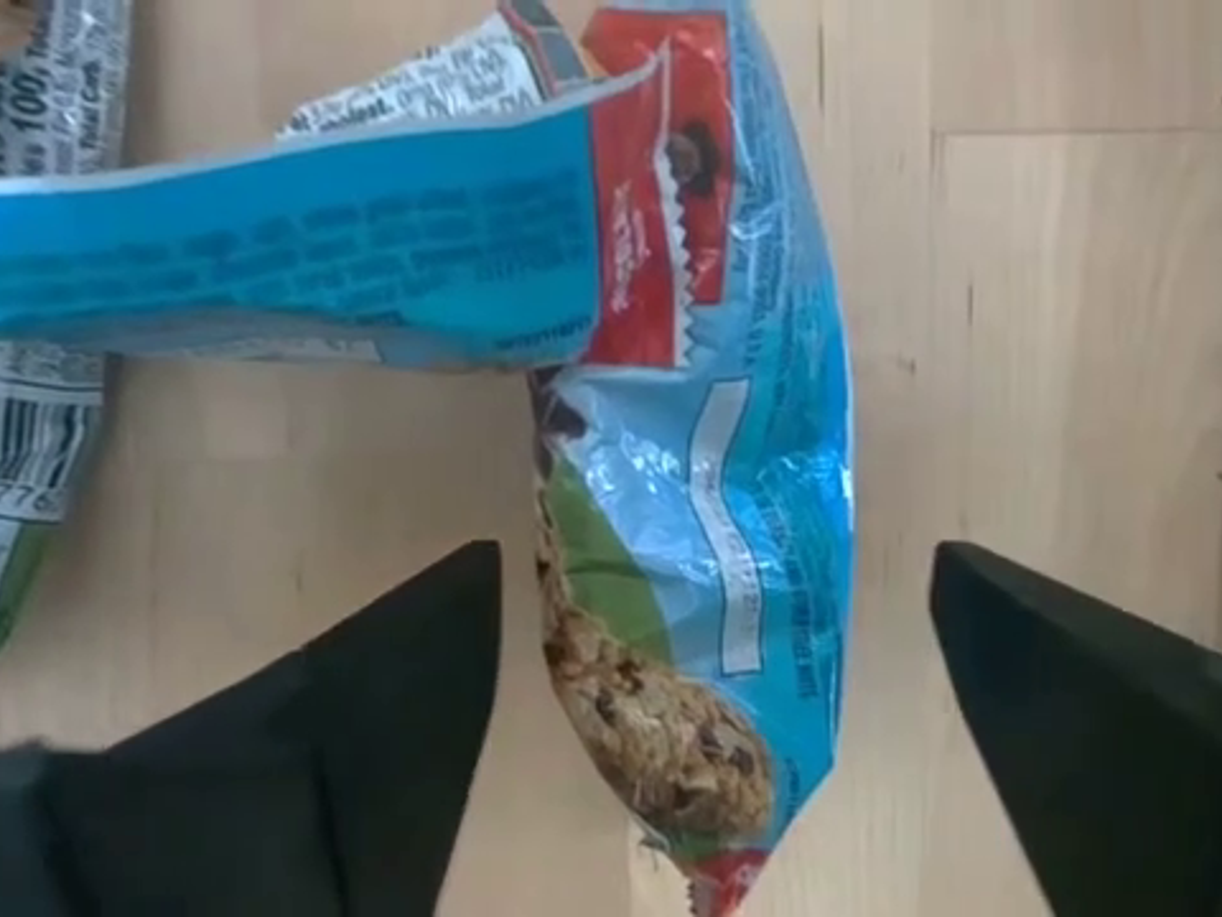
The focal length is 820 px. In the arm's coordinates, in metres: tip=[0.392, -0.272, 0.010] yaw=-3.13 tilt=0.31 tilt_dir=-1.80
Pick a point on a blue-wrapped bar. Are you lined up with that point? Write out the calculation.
Blue-wrapped bar: at (696, 510)
Going straight down, the gripper lands at: (713, 593)
Error right in the image: about -0.005 m
Error up in the image: about 0.014 m
Image right, in the arm's axes = (cos(yaw), sin(yaw)) = (cos(-3.13), sin(-3.13)) = (-1.000, -0.012)
Image up, in the arm's axes = (-sin(yaw), cos(yaw)) = (0.012, -1.000)
Move = error right * image right + error up * image up = -0.005 * (-1.000, -0.012) + 0.014 * (0.012, -1.000) = (0.005, -0.014) m
New position = tip + move = (0.392, -0.272) + (0.005, -0.014) = (0.397, -0.286) m
Length of the move = sqrt(0.005^2 + (-0.014)^2) = 0.015 m
Lined up (within 0.02 m)? 0.015 < 0.02, so yes
